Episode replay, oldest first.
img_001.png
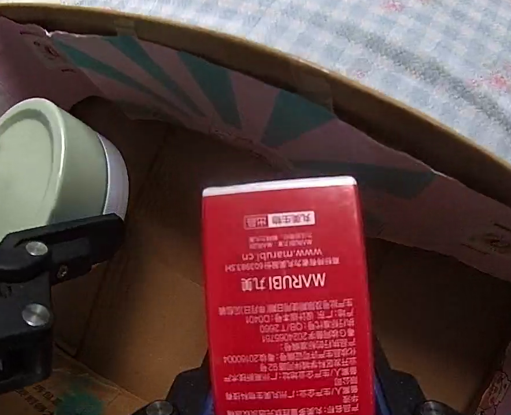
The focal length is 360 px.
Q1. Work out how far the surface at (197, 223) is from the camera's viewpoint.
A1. 18.5 cm

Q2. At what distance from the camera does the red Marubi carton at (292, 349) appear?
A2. 7.9 cm

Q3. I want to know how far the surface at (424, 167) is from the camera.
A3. 8.6 cm

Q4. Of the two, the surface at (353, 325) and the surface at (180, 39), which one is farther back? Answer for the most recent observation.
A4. the surface at (180, 39)

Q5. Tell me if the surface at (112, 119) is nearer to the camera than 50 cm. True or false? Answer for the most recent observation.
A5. true

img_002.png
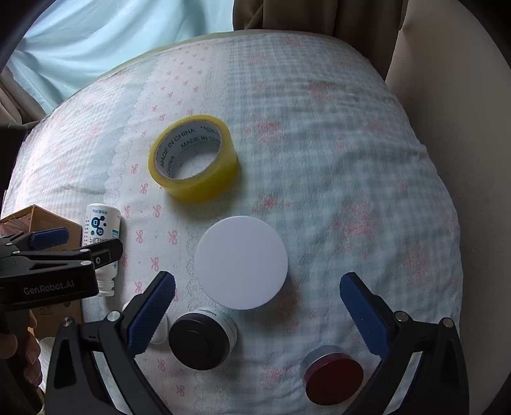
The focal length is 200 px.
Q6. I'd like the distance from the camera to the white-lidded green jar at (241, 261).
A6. 13.7 cm

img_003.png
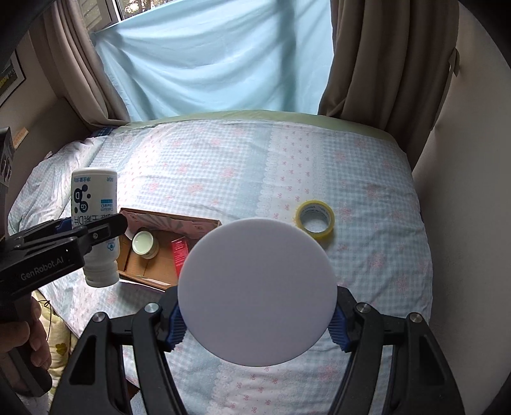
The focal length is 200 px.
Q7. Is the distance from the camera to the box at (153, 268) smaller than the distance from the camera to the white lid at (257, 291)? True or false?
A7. false

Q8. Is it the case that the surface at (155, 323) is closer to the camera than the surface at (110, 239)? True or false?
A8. true

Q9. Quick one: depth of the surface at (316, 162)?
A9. 57.2 cm

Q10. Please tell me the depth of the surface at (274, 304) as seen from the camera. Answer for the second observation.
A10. 17.5 cm

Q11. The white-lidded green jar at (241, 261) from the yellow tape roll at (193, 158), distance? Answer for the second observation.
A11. 15.5 cm

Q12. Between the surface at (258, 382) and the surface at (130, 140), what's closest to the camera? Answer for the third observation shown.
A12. the surface at (258, 382)

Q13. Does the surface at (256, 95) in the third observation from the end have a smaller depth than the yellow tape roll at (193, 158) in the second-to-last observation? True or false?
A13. true

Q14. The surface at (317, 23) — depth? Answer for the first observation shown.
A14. 19.0 cm

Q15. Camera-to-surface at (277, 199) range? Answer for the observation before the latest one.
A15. 20.2 cm

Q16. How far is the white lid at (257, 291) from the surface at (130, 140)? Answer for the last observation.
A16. 104.0 cm

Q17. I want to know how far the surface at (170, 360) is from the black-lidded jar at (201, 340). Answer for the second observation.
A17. 8.9 cm

